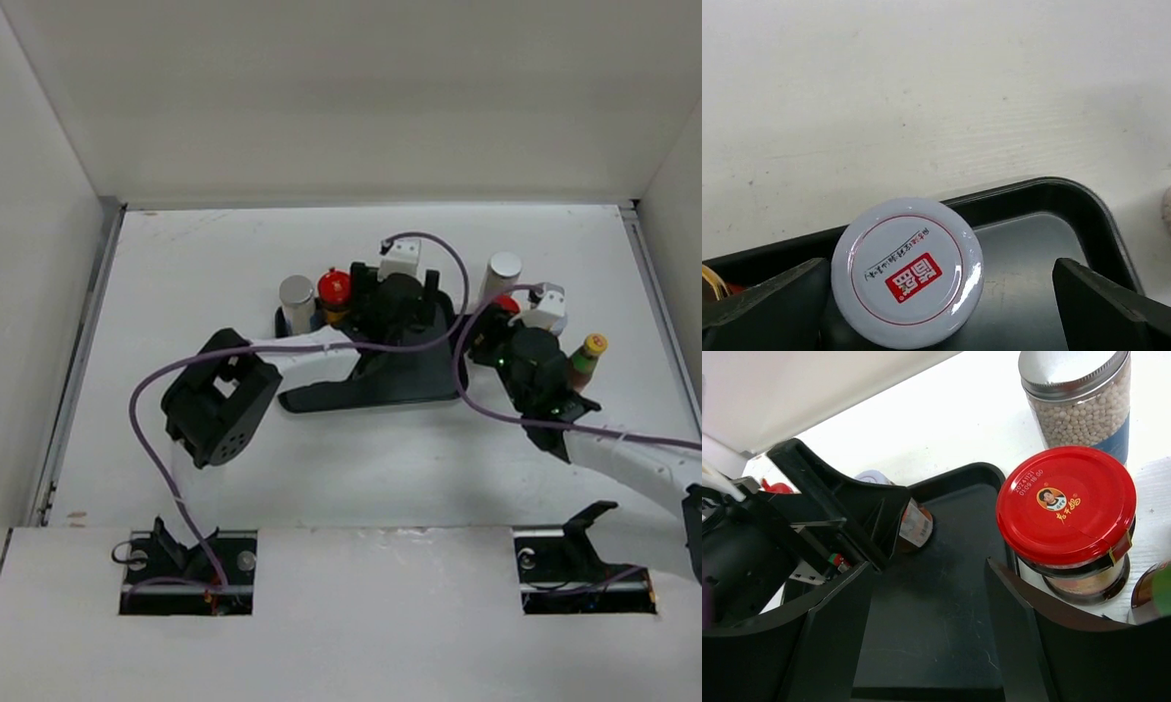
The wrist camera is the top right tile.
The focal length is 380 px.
Q1. Closer to the jaws, the white-lidded jar near (x=906, y=274) or is it the tray near (x=1039, y=186)?
A1. the white-lidded jar

